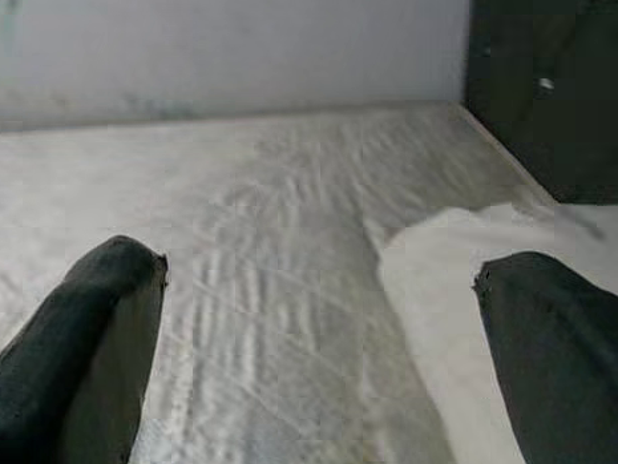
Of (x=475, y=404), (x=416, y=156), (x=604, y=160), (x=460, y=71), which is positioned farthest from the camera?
(x=460, y=71)

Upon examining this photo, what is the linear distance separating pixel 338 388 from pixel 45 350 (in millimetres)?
561

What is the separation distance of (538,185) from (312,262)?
435mm

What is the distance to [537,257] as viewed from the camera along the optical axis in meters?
0.10

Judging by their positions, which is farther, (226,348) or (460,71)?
(460,71)

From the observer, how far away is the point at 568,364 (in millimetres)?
76

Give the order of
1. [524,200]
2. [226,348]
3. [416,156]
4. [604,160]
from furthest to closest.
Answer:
[416,156], [524,200], [604,160], [226,348]

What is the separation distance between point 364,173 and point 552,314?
97.1 cm

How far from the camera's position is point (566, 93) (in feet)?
2.83

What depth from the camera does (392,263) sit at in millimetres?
693

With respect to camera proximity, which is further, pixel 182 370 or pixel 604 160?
pixel 604 160

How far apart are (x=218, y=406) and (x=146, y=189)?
22.38 inches

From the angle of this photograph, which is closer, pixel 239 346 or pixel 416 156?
pixel 239 346

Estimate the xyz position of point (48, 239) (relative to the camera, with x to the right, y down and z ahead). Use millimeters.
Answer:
(-434, 14, 884)

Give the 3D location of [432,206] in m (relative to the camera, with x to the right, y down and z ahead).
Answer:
(0.207, -0.041, 0.927)

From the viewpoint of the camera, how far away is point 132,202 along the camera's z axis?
3.247ft

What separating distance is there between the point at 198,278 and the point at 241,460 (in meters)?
0.32

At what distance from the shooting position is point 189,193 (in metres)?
1.01

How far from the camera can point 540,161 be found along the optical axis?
0.96 m

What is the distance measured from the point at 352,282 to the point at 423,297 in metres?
0.18

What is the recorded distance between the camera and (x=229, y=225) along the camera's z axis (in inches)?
35.64

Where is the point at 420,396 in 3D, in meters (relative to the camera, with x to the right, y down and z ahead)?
(0.120, 0.179, 0.589)

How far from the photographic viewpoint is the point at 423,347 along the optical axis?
55.7cm
